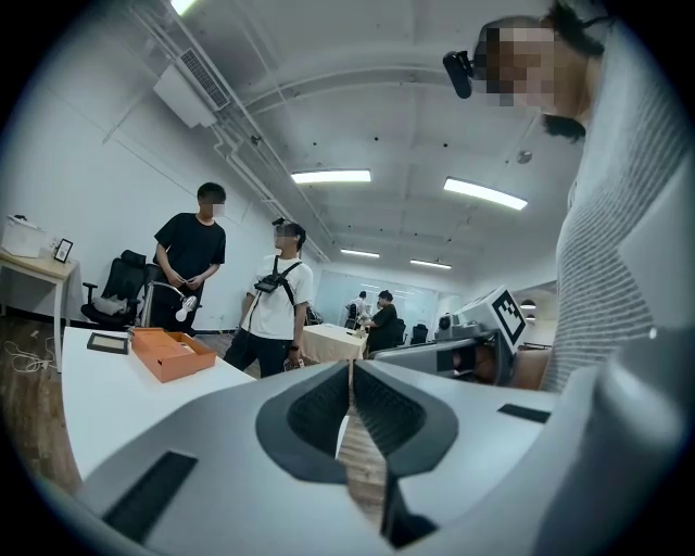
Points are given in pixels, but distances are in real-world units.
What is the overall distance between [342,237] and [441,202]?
3.468 m

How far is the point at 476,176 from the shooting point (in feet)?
7.005

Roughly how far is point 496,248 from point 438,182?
113.88 inches

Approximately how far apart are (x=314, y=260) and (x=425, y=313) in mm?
4279

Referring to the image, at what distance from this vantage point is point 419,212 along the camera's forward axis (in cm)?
365.6

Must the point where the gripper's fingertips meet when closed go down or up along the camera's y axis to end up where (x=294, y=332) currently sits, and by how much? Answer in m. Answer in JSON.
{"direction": "down", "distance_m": 0.342}

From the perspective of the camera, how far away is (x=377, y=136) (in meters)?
2.042

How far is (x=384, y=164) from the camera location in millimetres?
2575

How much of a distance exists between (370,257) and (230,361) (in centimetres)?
542.0

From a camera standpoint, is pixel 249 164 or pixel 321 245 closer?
pixel 249 164

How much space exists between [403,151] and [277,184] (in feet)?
8.681

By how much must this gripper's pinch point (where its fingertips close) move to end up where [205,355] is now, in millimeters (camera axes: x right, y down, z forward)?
(-515, 230, 336)

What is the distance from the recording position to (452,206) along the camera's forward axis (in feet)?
10.206

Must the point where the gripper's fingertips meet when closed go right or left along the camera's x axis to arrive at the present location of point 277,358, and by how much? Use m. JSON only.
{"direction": "left", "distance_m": 0.483}

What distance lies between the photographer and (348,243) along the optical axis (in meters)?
6.014

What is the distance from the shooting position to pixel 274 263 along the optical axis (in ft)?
3.645

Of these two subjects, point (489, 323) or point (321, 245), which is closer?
point (489, 323)

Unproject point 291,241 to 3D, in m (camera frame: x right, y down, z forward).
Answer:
(-0.391, -0.256, 1.118)

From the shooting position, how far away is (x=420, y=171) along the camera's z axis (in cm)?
249.2

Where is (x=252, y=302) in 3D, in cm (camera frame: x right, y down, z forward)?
(-66.8, 17.9, 106.3)

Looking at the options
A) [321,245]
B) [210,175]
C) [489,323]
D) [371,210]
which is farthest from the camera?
[321,245]

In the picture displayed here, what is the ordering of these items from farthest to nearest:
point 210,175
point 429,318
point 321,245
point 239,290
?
point 321,245 > point 429,318 > point 239,290 > point 210,175

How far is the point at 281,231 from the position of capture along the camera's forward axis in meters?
1.081

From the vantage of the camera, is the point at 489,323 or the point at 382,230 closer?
the point at 489,323

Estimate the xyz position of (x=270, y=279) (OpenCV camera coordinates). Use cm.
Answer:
(-49.2, 1.5, 100.9)

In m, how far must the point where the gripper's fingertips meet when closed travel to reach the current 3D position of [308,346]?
1.950

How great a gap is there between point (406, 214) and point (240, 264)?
160.42 inches
